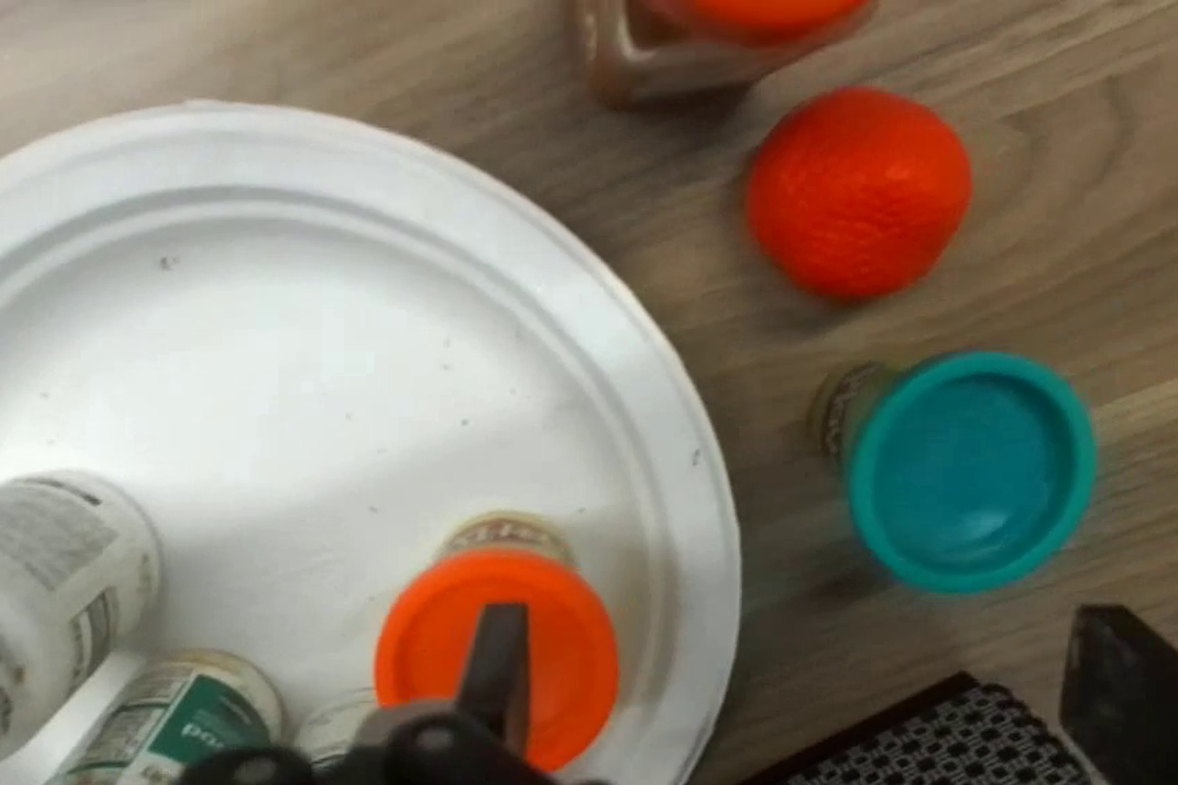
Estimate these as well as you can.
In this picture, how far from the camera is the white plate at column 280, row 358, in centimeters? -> 23.8 centimeters
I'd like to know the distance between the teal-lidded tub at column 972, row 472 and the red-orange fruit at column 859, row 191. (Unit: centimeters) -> 6.3 centimeters
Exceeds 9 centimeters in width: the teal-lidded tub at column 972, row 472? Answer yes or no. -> No
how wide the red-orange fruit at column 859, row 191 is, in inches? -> 1.7 inches
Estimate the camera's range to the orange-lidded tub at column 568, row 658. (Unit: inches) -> 8.2 inches
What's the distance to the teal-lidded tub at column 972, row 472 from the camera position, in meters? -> 0.212 meters
